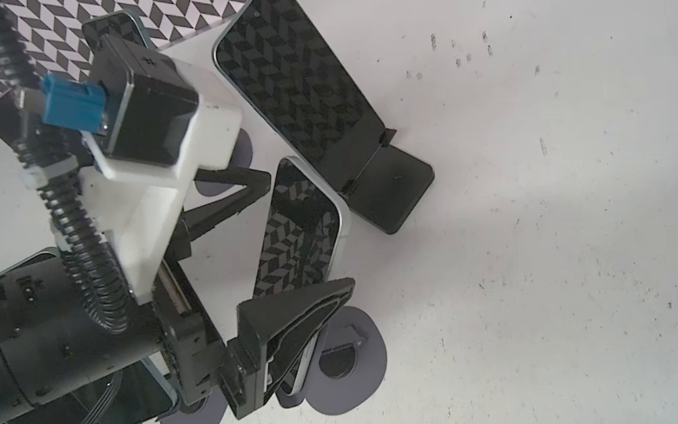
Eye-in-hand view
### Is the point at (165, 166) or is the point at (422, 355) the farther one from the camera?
the point at (422, 355)

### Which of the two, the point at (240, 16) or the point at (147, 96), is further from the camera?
the point at (240, 16)

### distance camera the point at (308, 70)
34 cm

